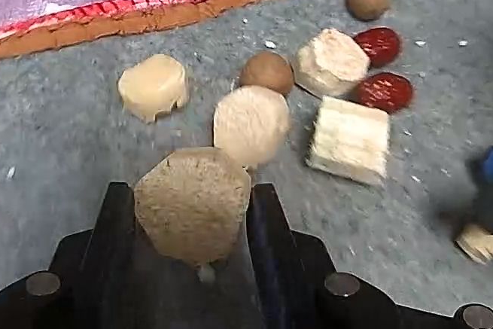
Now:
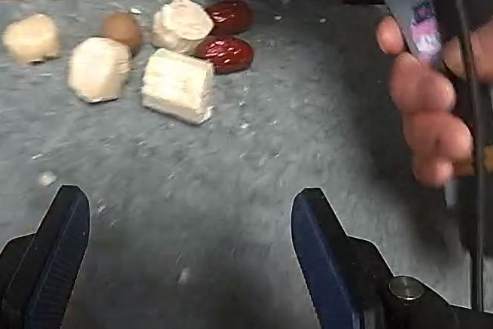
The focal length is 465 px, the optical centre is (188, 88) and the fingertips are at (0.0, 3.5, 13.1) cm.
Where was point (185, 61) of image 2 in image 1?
[362, 114]
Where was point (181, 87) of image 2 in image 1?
[360, 146]
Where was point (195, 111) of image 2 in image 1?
[377, 172]
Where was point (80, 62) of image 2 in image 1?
[229, 120]
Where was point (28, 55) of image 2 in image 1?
[151, 109]
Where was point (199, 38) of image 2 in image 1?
[358, 78]
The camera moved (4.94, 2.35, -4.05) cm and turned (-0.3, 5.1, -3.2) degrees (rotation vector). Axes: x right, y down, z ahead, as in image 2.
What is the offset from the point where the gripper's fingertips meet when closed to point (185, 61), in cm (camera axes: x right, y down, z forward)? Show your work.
In image 1: (362, 114)
Lens distortion: small
With the camera's turn undone = (362, 114) rotated by (0.3, -5.1, 3.2) degrees = (315, 119)
Shift in x = 315 - 185 = 130 px
Pixels from centre = 315 - 188 = 127 px
Depth = (focal length × move right - pixels from centre × move ahead) / shift = (465 × 4.94 - 127 × (-4.05)) / 130 = (2297.1 - (-514.35)) / 130 = 2811.45 / 130 = 21.6 cm
Right of the camera = (x - centre x) × depth / focal length = (185 - 188) × 21.6 / 465 = -0.1 cm
Down from the camera = (y - centre y) × depth / focal length = (61 - 88) × 21.6 / 465 = -1.3 cm
Offset = (right, down, depth) - fingertips = (-0.1, -1.3, 21.6) - (0.0, 3.5, 13.1) = (-0.1, -4.8, 8.5) cm
Between the fingers? no
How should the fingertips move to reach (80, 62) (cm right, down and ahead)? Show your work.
In image 1: (229, 120)
Lens distortion: small
With the camera's turn undone = (229, 120) rotated by (0.3, -5.1, 3.2) degrees = (186, 119)
Shift in x = 186 - 80 = 106 px
Pixels from centre = 186 - 188 = -2 px
Depth = (focal length × move right - pixels from centre × move ahead) / shift = (465 × 4.94 - (-2) × (-4.05)) / 106 = (2297.1 - 8.1) / 106 = 2289 / 106 = 21.6 cm
Right of the camera = (x - centre x) × depth / focal length = (80 - 188) × 21.6 / 465 = -5.0 cm
Down from the camera = (y - centre y) × depth / focal length = (62 - 88) × 21.6 / 465 = -1.2 cm
Offset = (right, down, depth) - fingertips = (-5.0, -1.2, 21.6) - (0.0, 3.5, 13.1) = (-5.0, -4.7, 8.5) cm
Between the fingers? no
